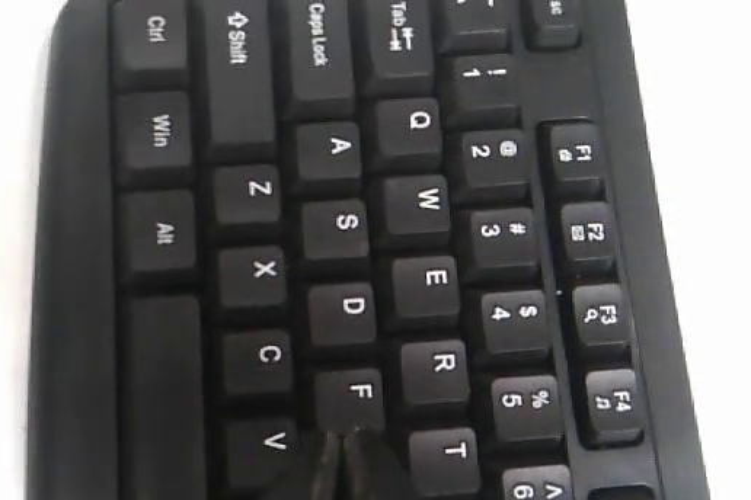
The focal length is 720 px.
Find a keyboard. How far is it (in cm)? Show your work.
Pixel: (329, 214)
Endpoints: (32, 348), (681, 348)
Apparent span = 681 - 32 = 649 px
True span ~ 14.5 cm
Depth = focal length * true span / apparent span = 720 * 14.5 / 649 = 16.1 cm
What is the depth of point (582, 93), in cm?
17.3
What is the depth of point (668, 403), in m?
0.160
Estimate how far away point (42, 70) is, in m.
0.181
